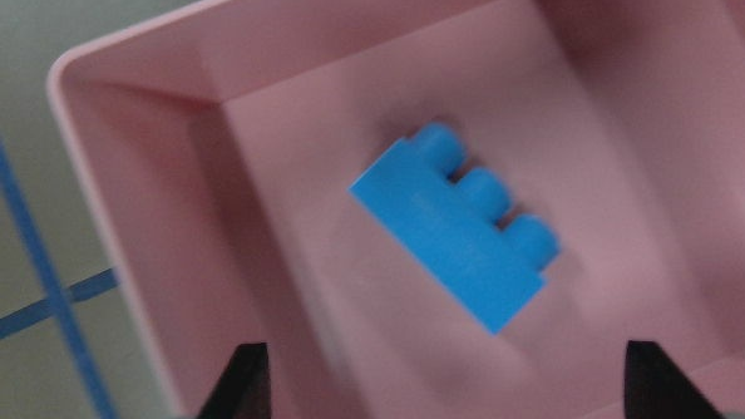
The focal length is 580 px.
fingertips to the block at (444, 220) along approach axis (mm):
115
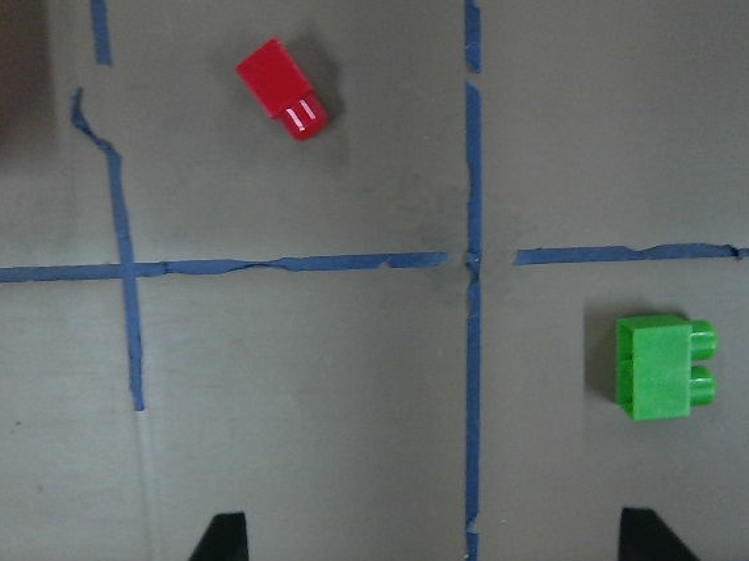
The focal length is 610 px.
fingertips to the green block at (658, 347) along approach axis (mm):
234
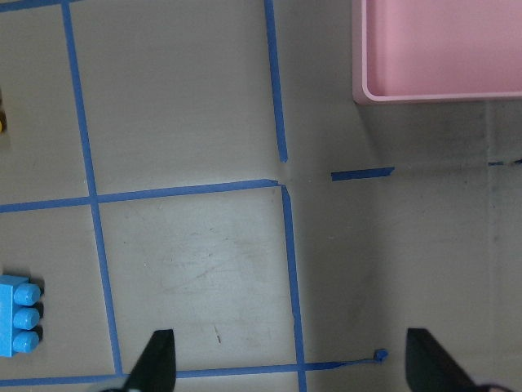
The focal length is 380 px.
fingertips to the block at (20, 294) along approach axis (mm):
295
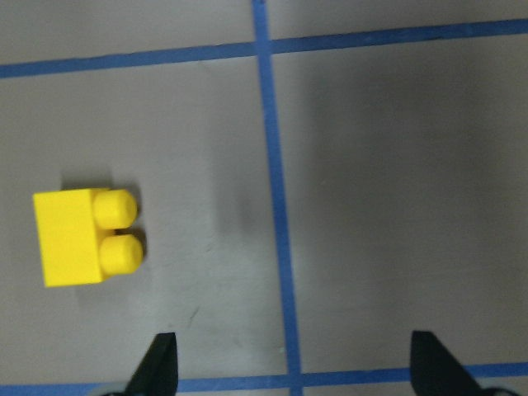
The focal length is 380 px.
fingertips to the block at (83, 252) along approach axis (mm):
83
